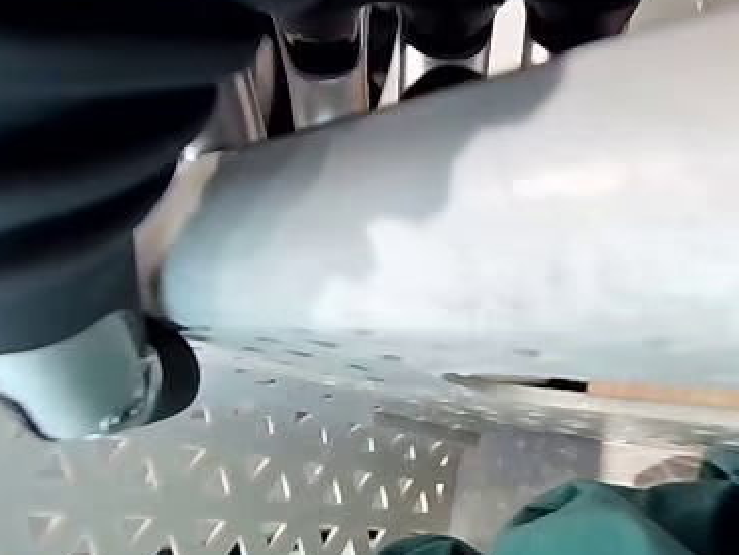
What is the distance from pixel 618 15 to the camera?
80 millimetres

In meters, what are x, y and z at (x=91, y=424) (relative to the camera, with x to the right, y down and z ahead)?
(-0.036, 0.019, 0.085)

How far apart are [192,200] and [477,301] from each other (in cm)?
4.8

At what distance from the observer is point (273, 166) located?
84mm

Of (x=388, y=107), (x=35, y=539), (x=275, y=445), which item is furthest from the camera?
(x=275, y=445)

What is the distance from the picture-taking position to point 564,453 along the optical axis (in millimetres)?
250

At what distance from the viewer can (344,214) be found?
7.4cm

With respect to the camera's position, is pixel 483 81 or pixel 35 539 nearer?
pixel 483 81

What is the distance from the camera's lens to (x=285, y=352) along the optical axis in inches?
4.46

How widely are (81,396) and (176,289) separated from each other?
0.021 meters

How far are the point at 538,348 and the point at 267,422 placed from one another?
0.132 m

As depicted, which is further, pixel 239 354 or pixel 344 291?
pixel 239 354

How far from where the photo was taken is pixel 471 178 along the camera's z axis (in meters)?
0.062

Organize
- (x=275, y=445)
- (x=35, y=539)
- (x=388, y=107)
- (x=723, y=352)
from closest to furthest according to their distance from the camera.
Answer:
(x=723, y=352)
(x=388, y=107)
(x=35, y=539)
(x=275, y=445)

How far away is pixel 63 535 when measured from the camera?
12.8cm

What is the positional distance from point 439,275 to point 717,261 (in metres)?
0.028

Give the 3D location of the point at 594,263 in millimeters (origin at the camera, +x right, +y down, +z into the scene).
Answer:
(21, -1, 55)

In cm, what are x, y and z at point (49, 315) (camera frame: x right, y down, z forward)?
(-3.3, 0.4, 6.8)

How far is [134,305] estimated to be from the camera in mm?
82

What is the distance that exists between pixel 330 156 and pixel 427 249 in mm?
19

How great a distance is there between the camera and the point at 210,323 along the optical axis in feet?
0.323
